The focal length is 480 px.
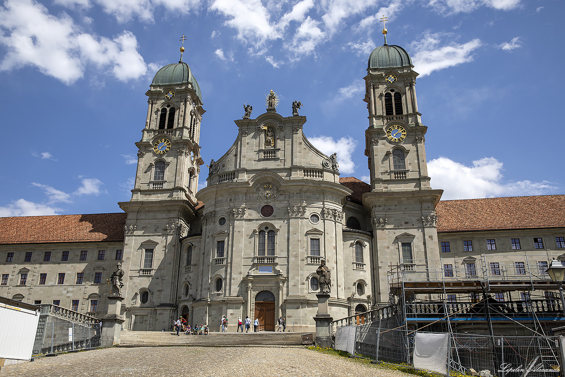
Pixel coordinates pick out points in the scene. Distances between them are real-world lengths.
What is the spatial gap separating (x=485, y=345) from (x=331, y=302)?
54.6 ft

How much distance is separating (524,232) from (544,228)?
1635mm

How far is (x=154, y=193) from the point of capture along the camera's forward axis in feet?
158

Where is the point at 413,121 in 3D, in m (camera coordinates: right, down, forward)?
(12.78, -6.58, 46.88)

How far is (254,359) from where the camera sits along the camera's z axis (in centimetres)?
2203

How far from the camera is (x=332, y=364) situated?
2077 centimetres

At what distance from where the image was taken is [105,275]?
4828cm

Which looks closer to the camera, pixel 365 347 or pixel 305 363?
pixel 305 363

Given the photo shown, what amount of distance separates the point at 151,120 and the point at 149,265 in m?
16.3

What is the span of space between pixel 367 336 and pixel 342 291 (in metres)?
12.8

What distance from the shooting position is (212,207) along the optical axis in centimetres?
4384

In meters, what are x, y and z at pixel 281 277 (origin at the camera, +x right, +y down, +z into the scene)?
(-0.08, 7.34, 39.44)

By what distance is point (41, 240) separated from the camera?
50.2m

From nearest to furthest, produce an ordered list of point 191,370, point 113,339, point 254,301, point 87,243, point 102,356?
point 191,370 → point 102,356 → point 113,339 → point 254,301 → point 87,243

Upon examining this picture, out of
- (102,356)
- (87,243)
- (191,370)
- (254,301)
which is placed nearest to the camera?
(191,370)

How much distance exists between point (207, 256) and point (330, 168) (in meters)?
13.6

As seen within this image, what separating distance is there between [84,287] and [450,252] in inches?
1403

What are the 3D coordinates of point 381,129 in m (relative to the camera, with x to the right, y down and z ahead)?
(9.60, -5.73, 46.50)

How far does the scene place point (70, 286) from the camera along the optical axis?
48156 millimetres

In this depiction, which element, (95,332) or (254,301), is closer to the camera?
(95,332)

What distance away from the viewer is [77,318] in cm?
3075

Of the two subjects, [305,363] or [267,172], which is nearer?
[305,363]

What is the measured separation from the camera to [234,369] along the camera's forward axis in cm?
1862
